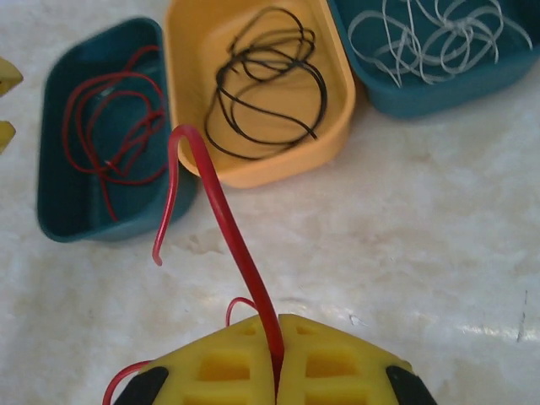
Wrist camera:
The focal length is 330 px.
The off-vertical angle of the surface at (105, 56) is 5 deg.
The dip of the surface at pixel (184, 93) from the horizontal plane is 83 deg.
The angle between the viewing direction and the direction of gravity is 25 deg.
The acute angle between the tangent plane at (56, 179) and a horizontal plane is 83 deg.
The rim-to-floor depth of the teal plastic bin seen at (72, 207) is 6.4 cm.
